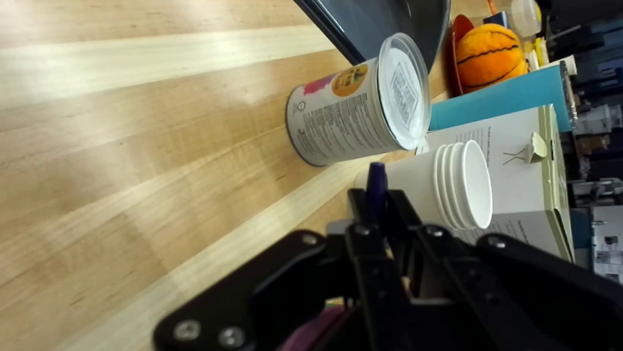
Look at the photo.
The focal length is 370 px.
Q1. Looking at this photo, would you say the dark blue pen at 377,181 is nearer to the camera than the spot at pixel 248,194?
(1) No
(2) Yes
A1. 2

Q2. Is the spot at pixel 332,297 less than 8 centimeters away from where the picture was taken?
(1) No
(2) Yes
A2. 1

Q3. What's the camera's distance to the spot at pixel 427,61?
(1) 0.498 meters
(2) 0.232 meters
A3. 1

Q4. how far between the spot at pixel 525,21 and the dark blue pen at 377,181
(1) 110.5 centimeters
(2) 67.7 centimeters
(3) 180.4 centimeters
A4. 3

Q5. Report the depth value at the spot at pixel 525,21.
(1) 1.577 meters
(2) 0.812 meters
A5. 1

